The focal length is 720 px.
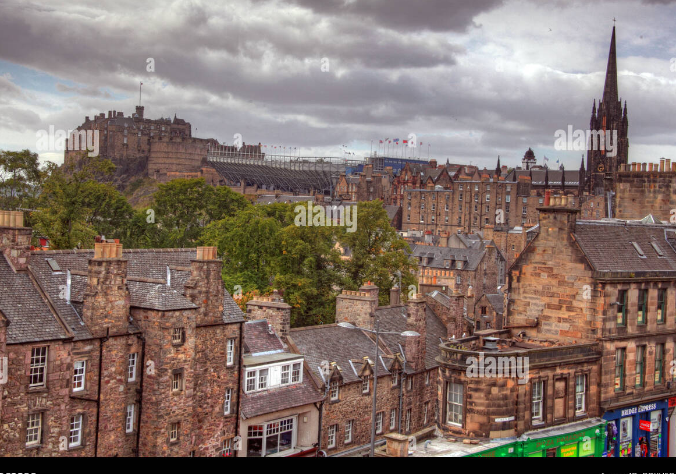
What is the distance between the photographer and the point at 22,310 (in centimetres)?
2478

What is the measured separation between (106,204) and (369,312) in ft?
138

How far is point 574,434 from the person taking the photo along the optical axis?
91.6 ft

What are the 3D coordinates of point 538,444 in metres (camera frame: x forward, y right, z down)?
(26.19, 7.25, 7.48)

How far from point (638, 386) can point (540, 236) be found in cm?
791

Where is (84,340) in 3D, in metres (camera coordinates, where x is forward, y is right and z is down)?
(25.47, -9.02, 3.67)

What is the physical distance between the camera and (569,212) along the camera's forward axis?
101 feet

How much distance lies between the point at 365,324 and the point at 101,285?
17723mm

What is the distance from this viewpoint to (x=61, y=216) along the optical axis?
5750 centimetres

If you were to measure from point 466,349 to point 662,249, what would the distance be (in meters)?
12.9

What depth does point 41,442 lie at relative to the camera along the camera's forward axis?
24.6 m

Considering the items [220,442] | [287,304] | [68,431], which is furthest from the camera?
[287,304]

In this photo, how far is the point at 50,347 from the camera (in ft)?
80.6

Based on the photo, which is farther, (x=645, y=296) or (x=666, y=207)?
(x=666, y=207)

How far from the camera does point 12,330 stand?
23666mm

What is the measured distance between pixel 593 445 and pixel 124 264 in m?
19.8

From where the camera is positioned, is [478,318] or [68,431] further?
[478,318]

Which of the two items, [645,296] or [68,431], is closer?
[68,431]

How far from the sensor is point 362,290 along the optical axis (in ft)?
135

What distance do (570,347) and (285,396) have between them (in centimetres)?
1266

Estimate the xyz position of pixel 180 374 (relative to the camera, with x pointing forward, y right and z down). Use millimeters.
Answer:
(28408, -6222, 5440)

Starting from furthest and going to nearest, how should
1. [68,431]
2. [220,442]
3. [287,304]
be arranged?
[287,304]
[220,442]
[68,431]
